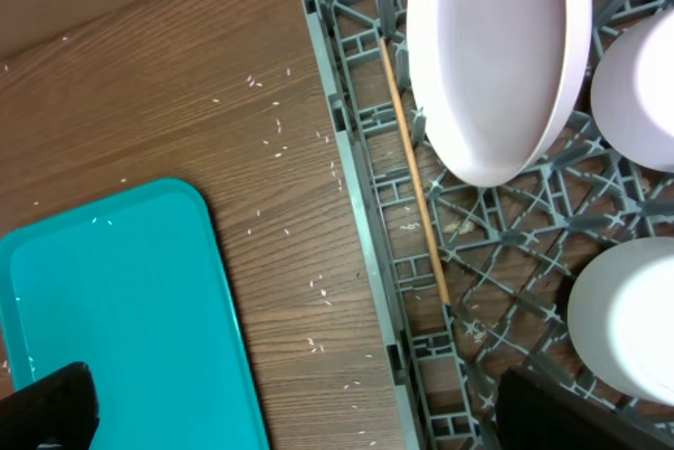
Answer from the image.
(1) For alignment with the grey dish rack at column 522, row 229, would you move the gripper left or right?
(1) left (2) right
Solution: 2
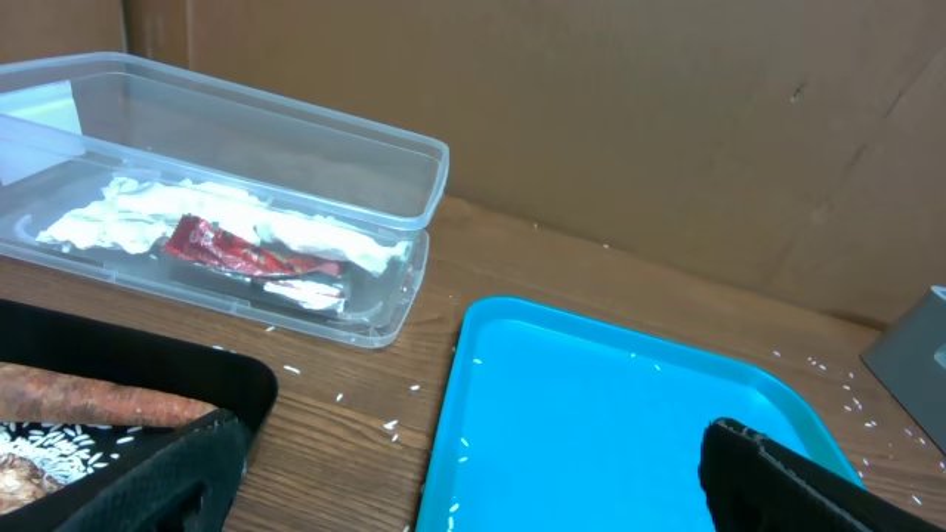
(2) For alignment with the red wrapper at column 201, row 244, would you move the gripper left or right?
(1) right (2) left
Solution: 2
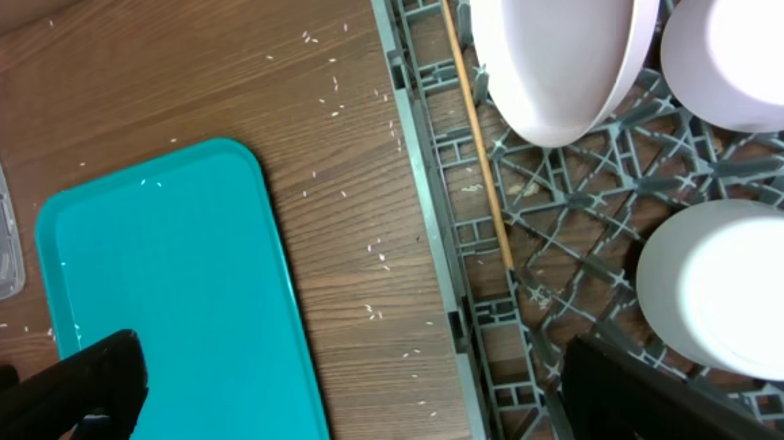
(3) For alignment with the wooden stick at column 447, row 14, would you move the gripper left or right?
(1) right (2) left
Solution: 1
